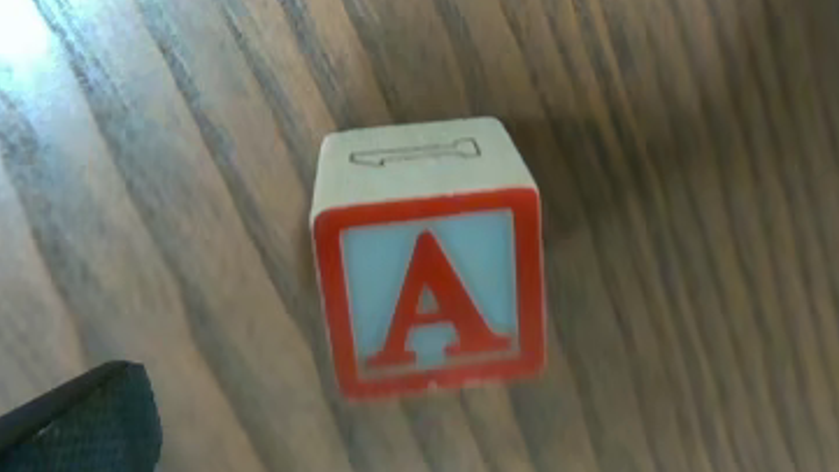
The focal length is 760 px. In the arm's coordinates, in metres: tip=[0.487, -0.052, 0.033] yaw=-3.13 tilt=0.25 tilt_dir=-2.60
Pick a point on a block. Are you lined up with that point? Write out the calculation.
Block: pixel (428, 238)
Going straight down, the gripper lands at: (479, 354)
Offset right in the image ≈ -0.007 m
Offset up in the image ≈ 0.018 m
Image right, in the arm's axes = (cos(yaw), sin(yaw)) = (cos(-3.13), sin(-3.13)) = (-1.000, -0.012)
Image up, in the arm's axes = (-sin(yaw), cos(yaw)) = (0.012, -1.000)
Move = offset right × image right + offset up × image up = -0.007 × (-1.000, -0.012) + 0.018 × (0.012, -1.000) = (0.007, -0.018) m
Target = tip + move = (0.487, -0.052) + (0.007, -0.018) = (0.494, -0.070) m
Length of the move = √(0.007² + (-0.018)²) = 0.019 m
Lined up (within 0.02 m)? 0.019 < 0.02, so yes
